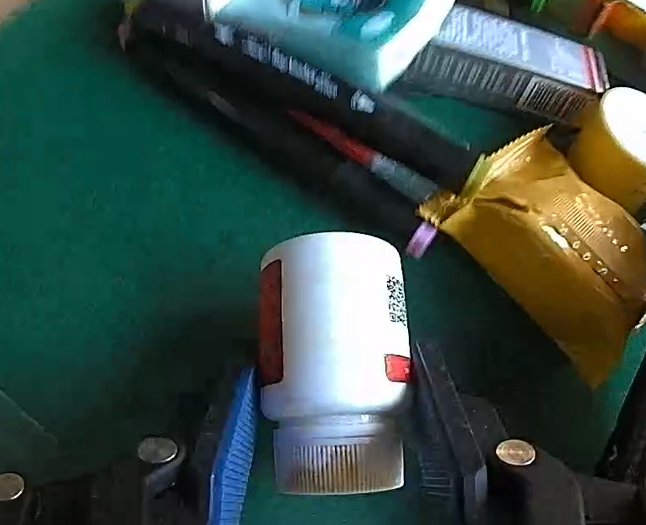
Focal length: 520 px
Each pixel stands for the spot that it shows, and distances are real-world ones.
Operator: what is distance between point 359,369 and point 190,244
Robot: 7.3 cm
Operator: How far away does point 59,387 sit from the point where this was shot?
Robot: 12.8 cm
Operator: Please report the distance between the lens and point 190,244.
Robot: 15.1 cm
